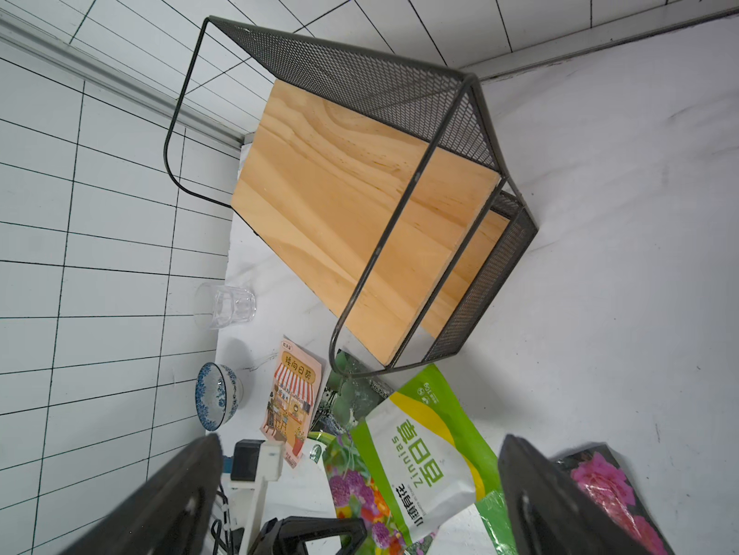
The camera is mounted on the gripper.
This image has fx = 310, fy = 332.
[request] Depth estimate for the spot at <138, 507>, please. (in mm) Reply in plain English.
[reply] The distance from the camera to the spot at <138, 507> is 64 millimeters.
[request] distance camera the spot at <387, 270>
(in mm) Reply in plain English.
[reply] From the lens, the spot at <387, 270> is about 228 millimeters away.
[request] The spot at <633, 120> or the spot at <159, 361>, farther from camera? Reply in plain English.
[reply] Looking at the spot at <633, 120> and the spot at <159, 361>, the one further back is the spot at <159, 361>.
